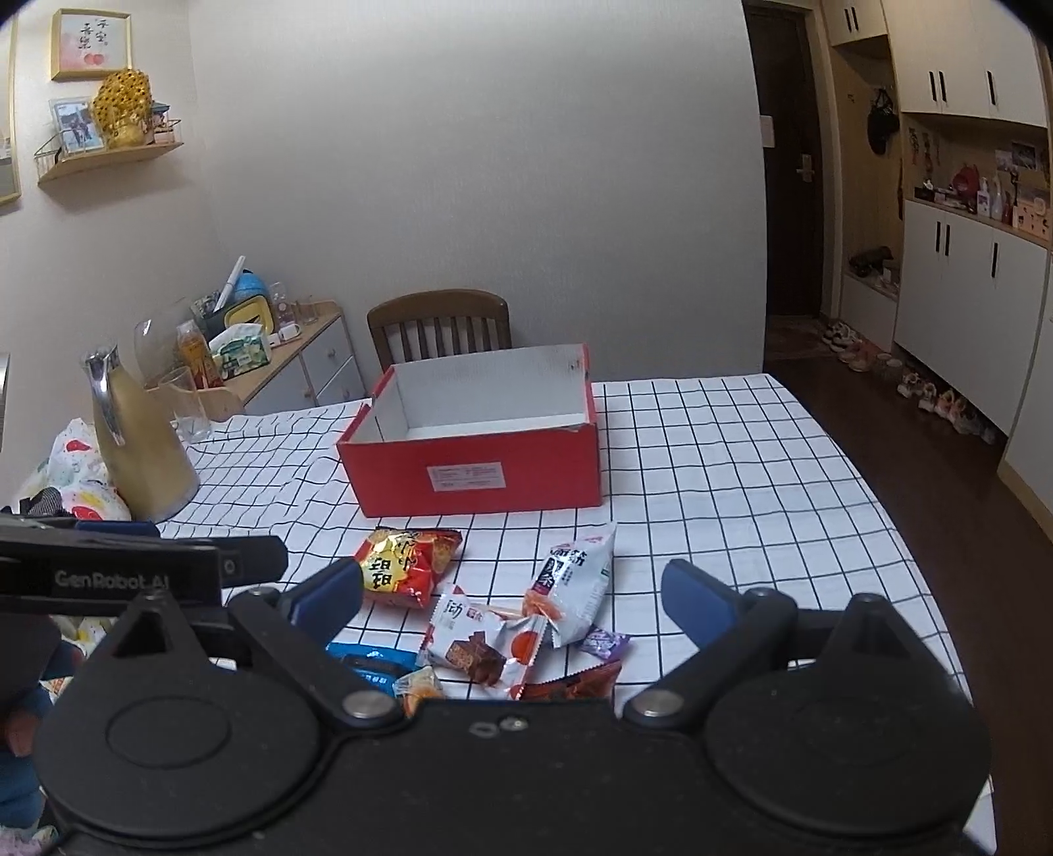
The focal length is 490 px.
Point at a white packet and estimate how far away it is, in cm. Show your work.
Pixel: (572, 583)
Edge pixels: (545, 562), (602, 596)
Apparent size = √((602 - 545)² + (596 - 562)²) = 66 px
True size ≈ 5.7 cm
Distance from the camera = focal length · true size / apparent size = 490 · 5.7 / 66 = 42.3 cm
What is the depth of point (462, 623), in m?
0.371
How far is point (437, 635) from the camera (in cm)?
37.2
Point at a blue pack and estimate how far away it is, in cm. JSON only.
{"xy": [382, 667], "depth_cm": 35.7}
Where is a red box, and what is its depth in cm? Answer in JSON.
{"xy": [459, 408], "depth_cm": 70.4}
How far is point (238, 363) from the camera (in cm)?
102.6
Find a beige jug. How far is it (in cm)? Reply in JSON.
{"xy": [151, 471], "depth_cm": 59.4}
